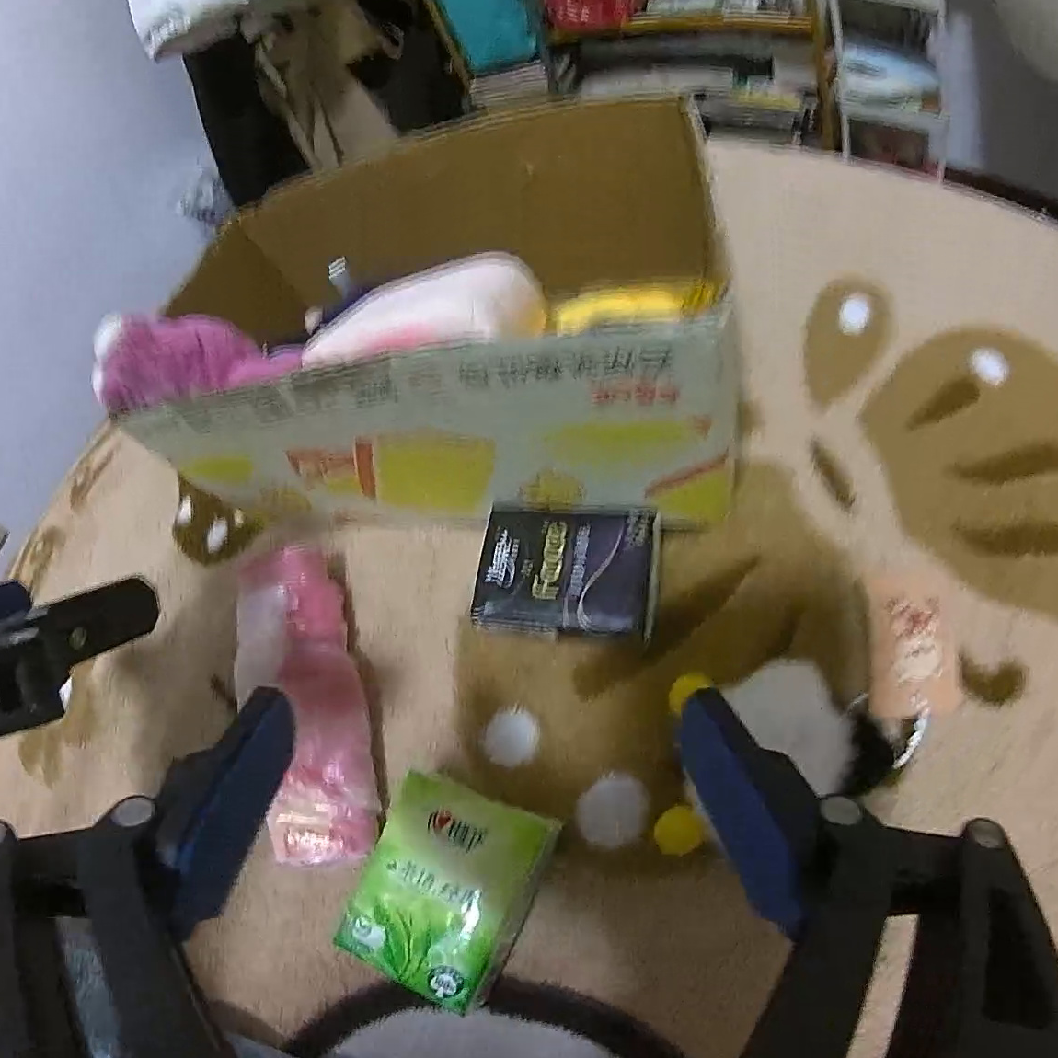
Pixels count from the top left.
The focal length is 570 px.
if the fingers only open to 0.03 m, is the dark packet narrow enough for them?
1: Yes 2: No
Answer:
2
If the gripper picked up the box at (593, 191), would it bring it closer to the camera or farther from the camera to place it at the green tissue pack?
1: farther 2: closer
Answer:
2
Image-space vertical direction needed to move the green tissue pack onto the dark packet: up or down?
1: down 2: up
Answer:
2
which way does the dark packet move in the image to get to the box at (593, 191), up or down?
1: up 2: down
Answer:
1
